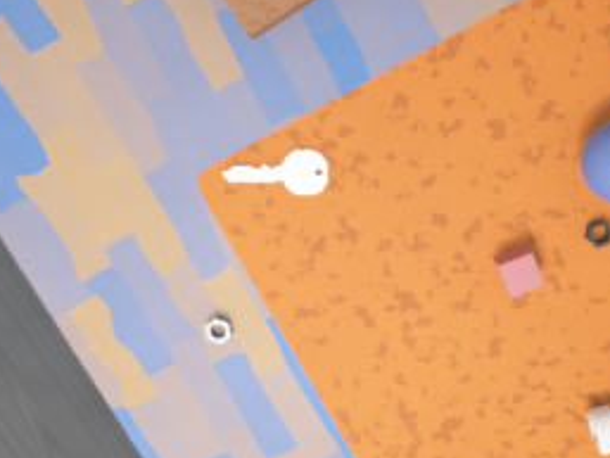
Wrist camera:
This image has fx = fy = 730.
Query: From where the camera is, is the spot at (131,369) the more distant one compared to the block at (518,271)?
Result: yep
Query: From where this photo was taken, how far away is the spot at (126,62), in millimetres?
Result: The depth is 382 millimeters.
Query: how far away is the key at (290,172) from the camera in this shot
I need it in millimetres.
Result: Around 381 millimeters.
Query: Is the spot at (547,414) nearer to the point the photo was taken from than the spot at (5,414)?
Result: yep
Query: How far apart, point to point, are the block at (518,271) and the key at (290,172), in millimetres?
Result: approx 127 millimeters
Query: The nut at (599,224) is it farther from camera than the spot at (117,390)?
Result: nope
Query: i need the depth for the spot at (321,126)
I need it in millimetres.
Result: The depth is 377 millimeters.
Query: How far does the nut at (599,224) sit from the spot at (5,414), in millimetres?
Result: About 633 millimeters.
